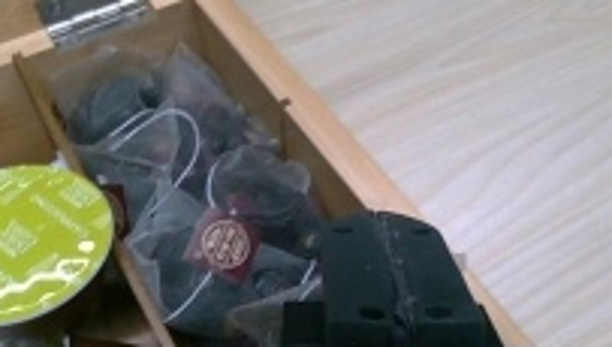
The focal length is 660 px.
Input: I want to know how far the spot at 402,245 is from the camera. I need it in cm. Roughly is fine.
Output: 11 cm from the camera.
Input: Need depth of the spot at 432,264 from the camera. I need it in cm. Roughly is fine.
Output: I'd say 10 cm.
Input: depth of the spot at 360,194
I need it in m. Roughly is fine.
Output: Depth: 0.19 m.
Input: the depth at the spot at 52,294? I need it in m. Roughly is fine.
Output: It's about 0.16 m away.
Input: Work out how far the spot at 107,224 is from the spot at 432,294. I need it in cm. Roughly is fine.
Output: ~12 cm
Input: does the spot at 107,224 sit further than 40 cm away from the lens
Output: No
